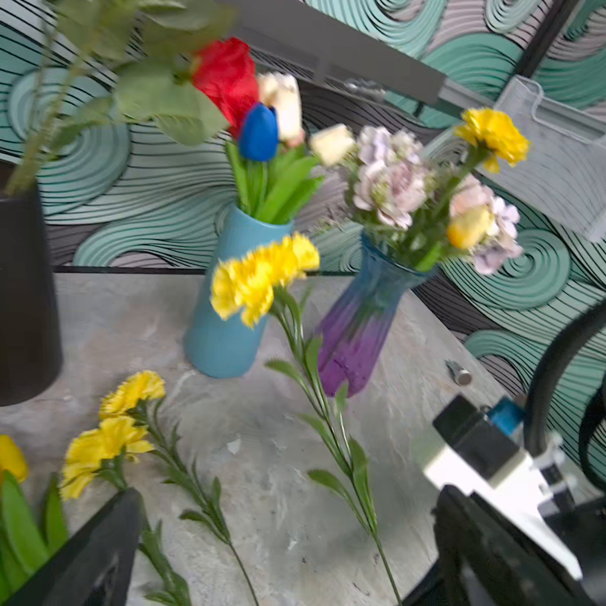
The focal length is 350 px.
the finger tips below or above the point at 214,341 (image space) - below
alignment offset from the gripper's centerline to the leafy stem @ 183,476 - left by 11 centimeters / down by 23 centimeters
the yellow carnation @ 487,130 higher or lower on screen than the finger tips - higher
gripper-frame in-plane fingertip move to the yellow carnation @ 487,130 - right by 19 centimeters / up by 7 centimeters
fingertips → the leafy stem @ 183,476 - 31 centimeters
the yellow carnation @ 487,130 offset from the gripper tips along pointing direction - 31 centimeters
